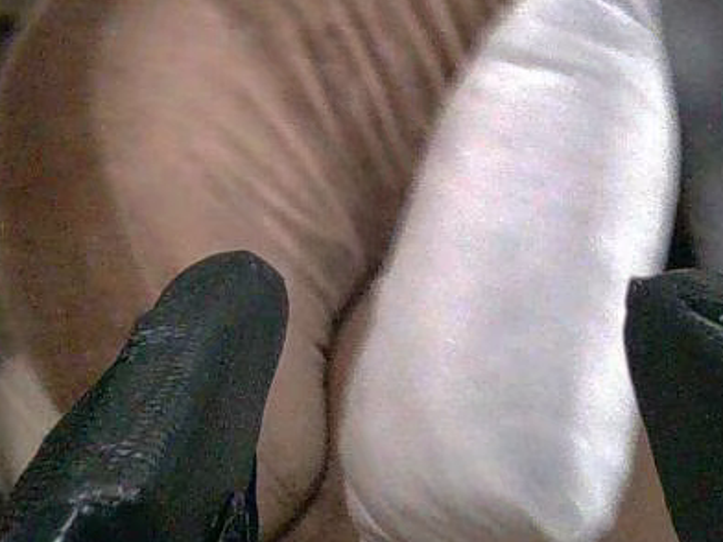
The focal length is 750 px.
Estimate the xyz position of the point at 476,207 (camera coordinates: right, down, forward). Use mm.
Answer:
(68, -37, 438)

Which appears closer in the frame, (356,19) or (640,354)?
(640,354)

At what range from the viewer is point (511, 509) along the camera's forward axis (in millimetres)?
346

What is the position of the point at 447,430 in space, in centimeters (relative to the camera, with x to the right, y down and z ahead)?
(4.4, 8.1, 38.4)

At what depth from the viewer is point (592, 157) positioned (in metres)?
0.442

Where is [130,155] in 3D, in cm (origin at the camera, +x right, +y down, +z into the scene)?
(-14.9, -7.5, 48.8)

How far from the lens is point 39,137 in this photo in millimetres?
491

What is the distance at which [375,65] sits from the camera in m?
0.662

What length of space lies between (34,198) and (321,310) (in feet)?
0.830

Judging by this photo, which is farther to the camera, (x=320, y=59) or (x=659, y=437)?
(x=320, y=59)

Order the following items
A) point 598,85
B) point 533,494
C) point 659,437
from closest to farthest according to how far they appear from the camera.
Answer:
1. point 659,437
2. point 533,494
3. point 598,85

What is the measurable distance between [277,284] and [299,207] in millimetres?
526

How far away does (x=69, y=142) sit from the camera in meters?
0.484

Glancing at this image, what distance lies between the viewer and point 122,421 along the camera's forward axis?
0.211 feet

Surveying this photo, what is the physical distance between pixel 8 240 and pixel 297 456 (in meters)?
0.233

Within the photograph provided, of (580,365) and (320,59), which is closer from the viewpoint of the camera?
(580,365)

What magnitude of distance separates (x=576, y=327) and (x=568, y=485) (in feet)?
0.287

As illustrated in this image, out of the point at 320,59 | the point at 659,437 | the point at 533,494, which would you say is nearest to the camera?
the point at 659,437

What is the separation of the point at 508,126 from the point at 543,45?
0.063 metres

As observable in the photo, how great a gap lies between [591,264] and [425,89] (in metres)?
0.325

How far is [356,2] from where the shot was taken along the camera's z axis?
2.132 feet

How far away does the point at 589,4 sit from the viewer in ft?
1.536

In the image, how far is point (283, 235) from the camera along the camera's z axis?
60.2 centimetres
